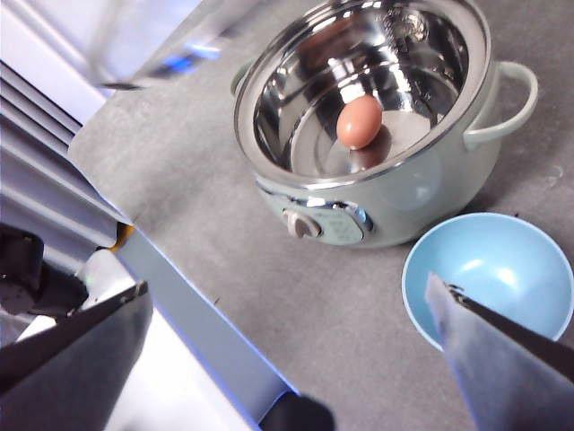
For the fingers to point straight at the egg located at [359, 121], how much horizontal and vertical travel is needed?
[A] left by 6.6 cm, then up by 1.2 cm
[B] right by 6.6 cm, then up by 1.2 cm
Answer:
B
With 60 cm more along my pointing direction, would I still be short of the egg located at [359, 121]?
[A] Yes
[B] No
Answer:
B
